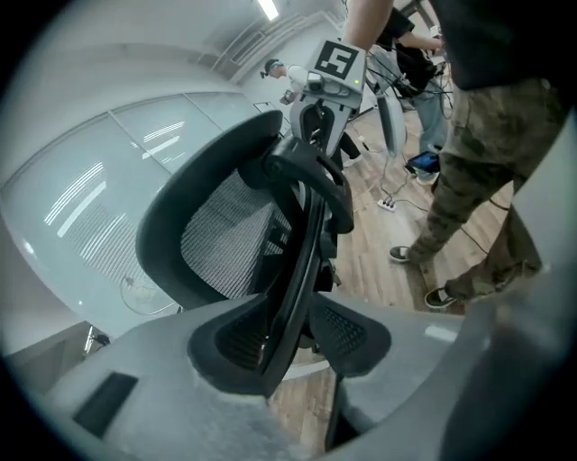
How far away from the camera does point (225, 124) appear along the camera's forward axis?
1528mm

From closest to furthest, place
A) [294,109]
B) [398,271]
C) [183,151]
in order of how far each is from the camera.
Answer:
[294,109] < [398,271] < [183,151]

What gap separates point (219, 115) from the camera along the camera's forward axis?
1.465 metres

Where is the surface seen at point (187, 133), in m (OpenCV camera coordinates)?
(-1.027, -0.968, 1.017)

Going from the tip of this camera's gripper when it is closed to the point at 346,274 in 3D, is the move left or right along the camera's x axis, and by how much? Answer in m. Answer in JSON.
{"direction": "right", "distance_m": 0.428}

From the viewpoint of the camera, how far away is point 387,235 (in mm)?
909

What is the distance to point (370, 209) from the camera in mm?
1152

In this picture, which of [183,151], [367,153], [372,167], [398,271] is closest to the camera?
[398,271]

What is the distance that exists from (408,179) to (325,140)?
54.06 inches

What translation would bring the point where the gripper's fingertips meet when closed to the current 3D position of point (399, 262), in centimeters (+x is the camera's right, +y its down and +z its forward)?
(72.4, 17.0, 63.4)

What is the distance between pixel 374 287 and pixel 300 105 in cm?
99.7

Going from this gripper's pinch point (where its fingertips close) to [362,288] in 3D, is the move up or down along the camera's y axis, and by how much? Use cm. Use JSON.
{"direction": "down", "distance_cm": 35.5}

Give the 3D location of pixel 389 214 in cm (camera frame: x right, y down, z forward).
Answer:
(83.3, -11.9, 98.7)

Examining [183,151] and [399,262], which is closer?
[399,262]

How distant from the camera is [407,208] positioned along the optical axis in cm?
88.8

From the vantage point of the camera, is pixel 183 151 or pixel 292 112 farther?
pixel 183 151

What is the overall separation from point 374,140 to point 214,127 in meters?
2.339

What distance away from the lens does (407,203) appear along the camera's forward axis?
0.909 m

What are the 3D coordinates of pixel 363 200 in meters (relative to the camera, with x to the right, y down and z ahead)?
(0.752, -0.290, 1.262)

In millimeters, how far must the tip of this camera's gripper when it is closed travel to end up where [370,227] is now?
1162

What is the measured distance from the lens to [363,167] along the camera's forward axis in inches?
60.65

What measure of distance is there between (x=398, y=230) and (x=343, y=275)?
536 mm

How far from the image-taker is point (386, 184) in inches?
45.92

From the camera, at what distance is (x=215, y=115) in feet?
4.617

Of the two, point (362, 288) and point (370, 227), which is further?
point (370, 227)

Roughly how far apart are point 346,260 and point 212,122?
217.8 centimetres

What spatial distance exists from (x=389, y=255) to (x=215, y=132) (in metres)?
2.164
